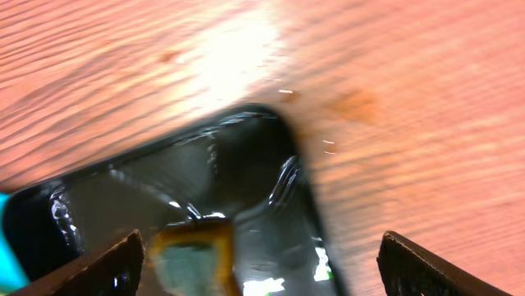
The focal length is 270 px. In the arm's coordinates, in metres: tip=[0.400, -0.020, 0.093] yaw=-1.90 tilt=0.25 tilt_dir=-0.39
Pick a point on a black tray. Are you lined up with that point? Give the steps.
Black tray: at (221, 168)
Where the gripper would land: (258, 172)
Error right in the picture ≈ -0.025 m
Error up in the picture ≈ 0.003 m
Picture right, in the arm's axes = (cos(yaw), sin(yaw)) = (cos(-1.90), sin(-1.90)) = (-0.323, -0.946)
Picture up, in the arm's axes = (-sin(yaw), cos(yaw)) = (0.946, -0.323)
Move = error right * picture right + error up * picture up = -0.025 * (-0.323, -0.946) + 0.003 * (0.946, -0.323) = (0.011, 0.023) m
Target = tip + move = (0.400, -0.020) + (0.011, 0.023) = (0.411, 0.003) m
Length of the move = sqrt(0.011^2 + 0.023^2) = 0.025 m
Lined up (within 0.02 m)? 0.025 >= 0.02, so no
